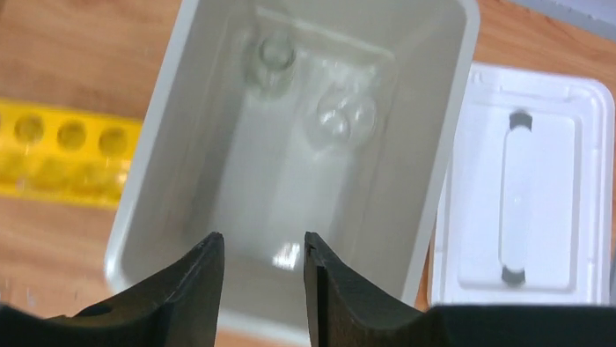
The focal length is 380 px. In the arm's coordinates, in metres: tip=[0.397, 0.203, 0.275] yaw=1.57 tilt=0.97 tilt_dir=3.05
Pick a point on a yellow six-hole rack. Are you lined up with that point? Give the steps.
Yellow six-hole rack: pixel (3, 147)
Where the gripper would land if lowered vertically: (242, 234)
Gap right in the image ≈ -0.186 m
Gap up in the image ≈ 0.066 m
Image right, in the arm's axes = (cos(yaw), sin(yaw)) = (cos(1.57), sin(1.57)) = (0.001, 1.000)
Image up, in the arm's axes = (-sin(yaw), cos(yaw)) = (-1.000, 0.001)
Move = gap right × image right + gap up × image up = -0.186 × (0.001, 1.000) + 0.066 × (-1.000, 0.001) = (-0.066, -0.186) m
New position = tip + move = (0.397, 0.203) + (-0.066, -0.186) = (0.331, 0.017) m
Length of the move = √((-0.066)² + (-0.186)²) = 0.197 m
Lined up (within 0.02 m)? 0.197 ≥ 0.02, so no
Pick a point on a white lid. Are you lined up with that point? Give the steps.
White lid: pixel (522, 247)
Where the gripper would land if lowered vertically: (242, 234)
Gap right in the image ≈ 0.324 m
Gap up in the image ≈ -0.016 m
Image right, in the arm's axes = (cos(yaw), sin(yaw)) = (cos(1.57), sin(1.57)) = (0.001, 1.000)
Image up, in the arm's axes = (-sin(yaw), cos(yaw)) = (-1.000, 0.001)
Move = gap right × image right + gap up × image up = 0.324 × (0.001, 1.000) + (-0.016) × (-1.000, 0.001) = (0.016, 0.324) m
New position = tip + move = (0.397, 0.203) + (0.016, 0.324) = (0.413, 0.527) m
Length of the move = √(0.016² + 0.324²) = 0.324 m
Lined up (within 0.02 m)? 0.324 ≥ 0.02, so no
